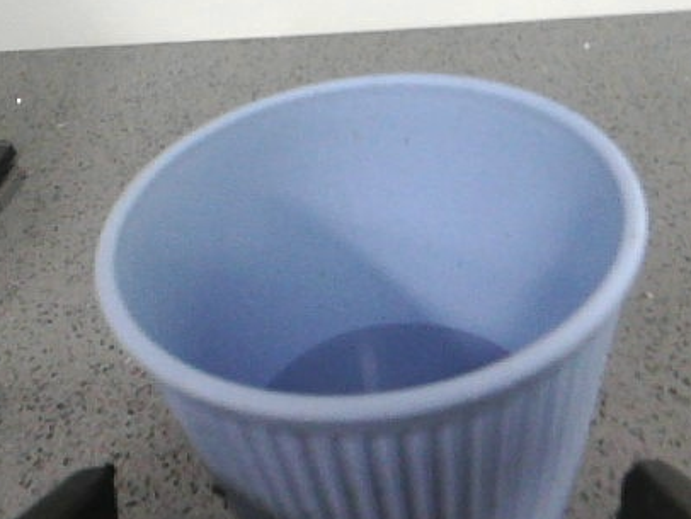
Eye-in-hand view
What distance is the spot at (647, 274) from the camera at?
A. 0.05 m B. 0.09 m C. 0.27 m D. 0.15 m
C.
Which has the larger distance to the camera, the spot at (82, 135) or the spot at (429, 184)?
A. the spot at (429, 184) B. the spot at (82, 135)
B.
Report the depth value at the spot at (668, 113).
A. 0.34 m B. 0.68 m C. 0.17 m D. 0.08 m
A.
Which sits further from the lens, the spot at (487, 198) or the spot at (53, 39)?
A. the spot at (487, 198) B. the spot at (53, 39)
B.
